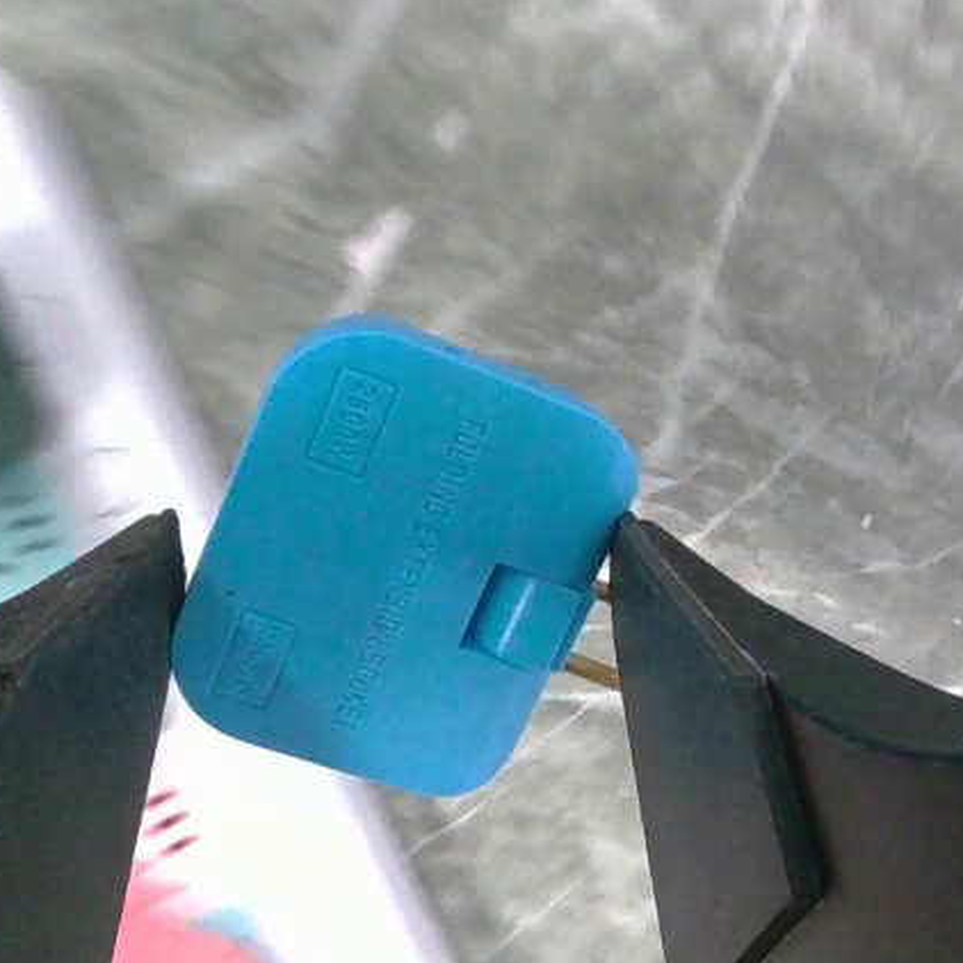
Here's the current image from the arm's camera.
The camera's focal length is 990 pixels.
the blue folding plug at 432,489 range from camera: 0.141 m
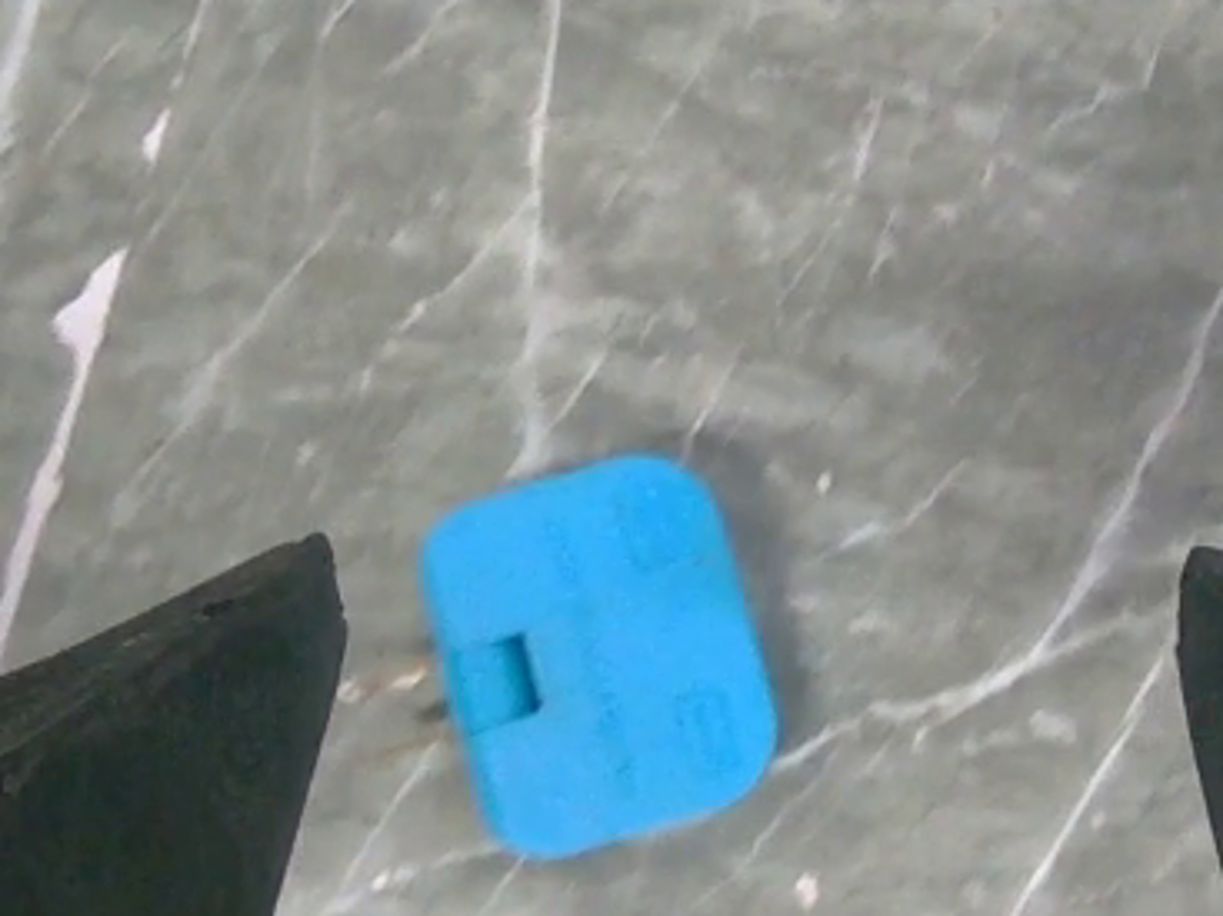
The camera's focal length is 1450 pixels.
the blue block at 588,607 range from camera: 0.258 m
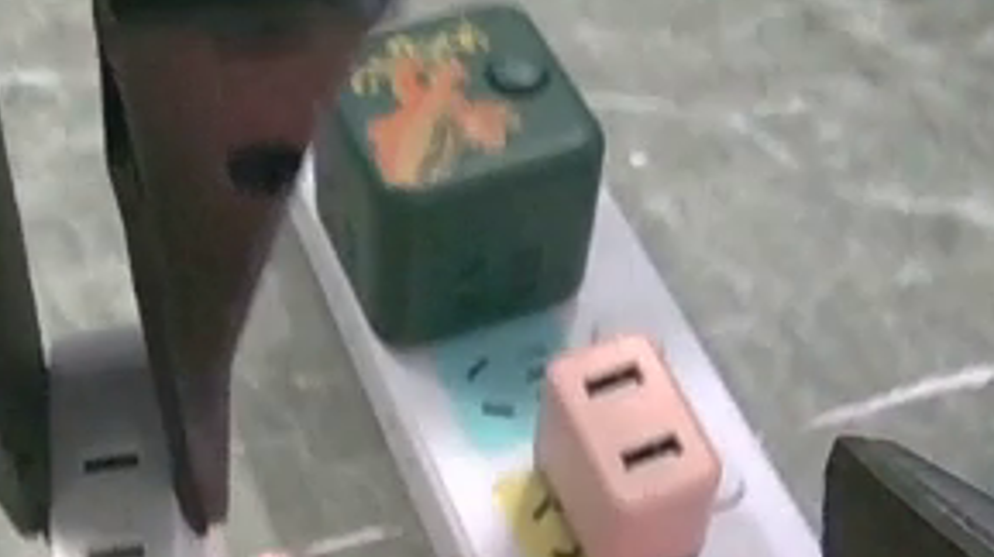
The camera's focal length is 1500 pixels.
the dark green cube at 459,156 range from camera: 0.332 m
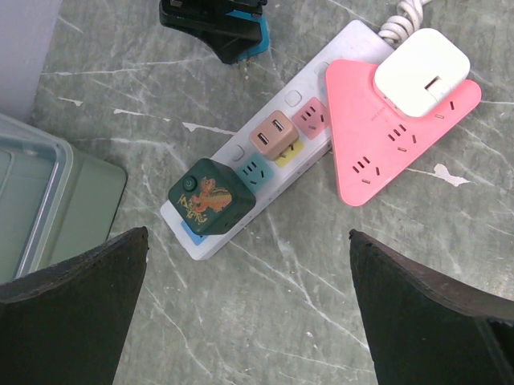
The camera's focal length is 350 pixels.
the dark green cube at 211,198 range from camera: 0.317 m
